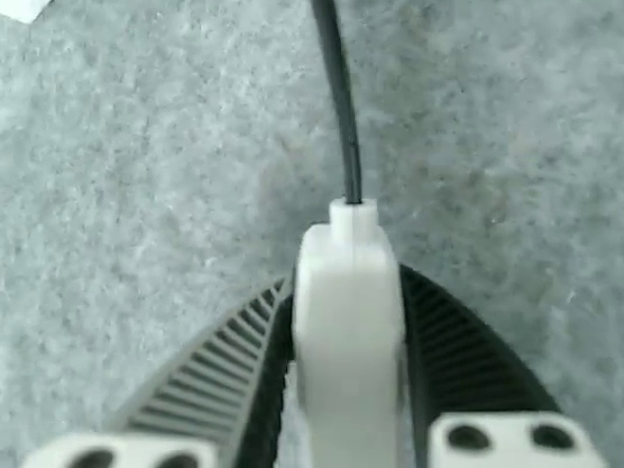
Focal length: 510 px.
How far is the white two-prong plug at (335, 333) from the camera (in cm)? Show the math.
Actual size ~ 2.3 cm
Opposite edges: (292, 333), (404, 333)
Size in pixels = 404 - 292 = 112 px
Distance from the camera = focal length * actual size / size in pixels = 510 * 2.3 / 112 = 10.5 cm
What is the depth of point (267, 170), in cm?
16.2
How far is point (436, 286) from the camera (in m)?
0.117
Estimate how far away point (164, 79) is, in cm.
18.4
